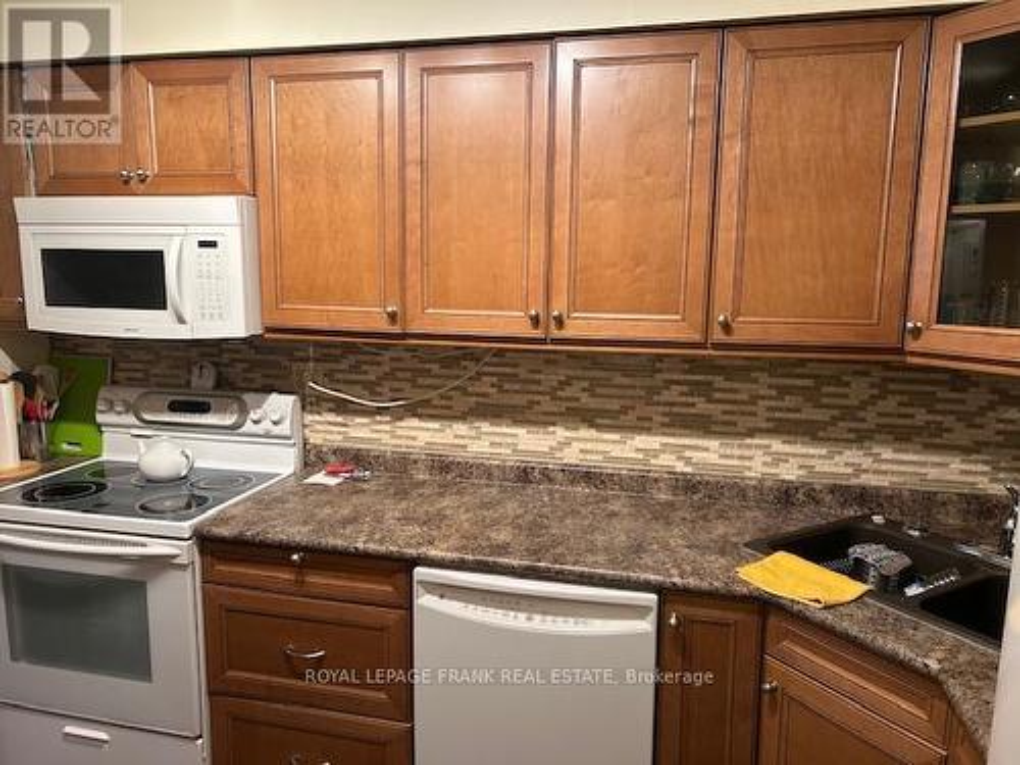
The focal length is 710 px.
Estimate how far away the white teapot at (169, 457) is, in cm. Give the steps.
Opposite edges: (137, 461), (193, 461)
Physical size ≈ 16.3 cm
Size in the image = 193 - 137 = 56 px
Depth = focal length * physical size / size in the image = 710 * 16.3 / 56 = 206.7 cm
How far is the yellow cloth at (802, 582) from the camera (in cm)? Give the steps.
Opposite edges: (735, 569), (869, 590)
Physical size ≈ 27.7 cm
Size in the image = sqrt((869 - 735)^2 + (590 - 569)^2) = 136 px
Depth = focal length * physical size / size in the image = 710 * 27.7 / 136 = 144.6 cm
